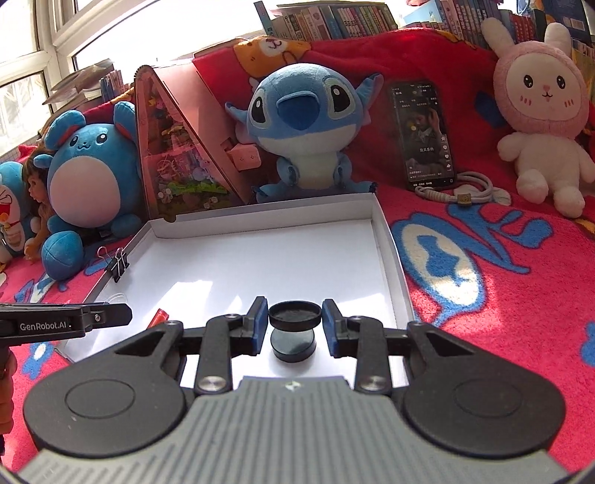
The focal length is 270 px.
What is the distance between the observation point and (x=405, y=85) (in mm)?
344

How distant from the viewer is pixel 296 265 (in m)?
0.271

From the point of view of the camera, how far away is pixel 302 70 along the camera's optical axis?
0.928ft

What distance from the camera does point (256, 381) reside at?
57 millimetres

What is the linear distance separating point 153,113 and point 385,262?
1.143 ft

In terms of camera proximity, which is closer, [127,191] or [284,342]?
[284,342]

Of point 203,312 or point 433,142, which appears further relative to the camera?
point 433,142

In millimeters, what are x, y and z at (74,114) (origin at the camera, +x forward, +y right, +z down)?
(319, -366, -204)

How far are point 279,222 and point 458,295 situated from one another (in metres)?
0.212

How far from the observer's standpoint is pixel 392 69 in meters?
0.338

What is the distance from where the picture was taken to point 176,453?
3.4 cm

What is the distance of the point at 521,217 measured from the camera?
0.823 ft

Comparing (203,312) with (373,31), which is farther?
(373,31)

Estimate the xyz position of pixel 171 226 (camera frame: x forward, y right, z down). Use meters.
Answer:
(0.350, -0.164, -0.015)

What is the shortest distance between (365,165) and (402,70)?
0.532 ft

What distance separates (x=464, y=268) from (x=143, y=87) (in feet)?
1.419

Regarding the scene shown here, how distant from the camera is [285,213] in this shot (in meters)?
0.321
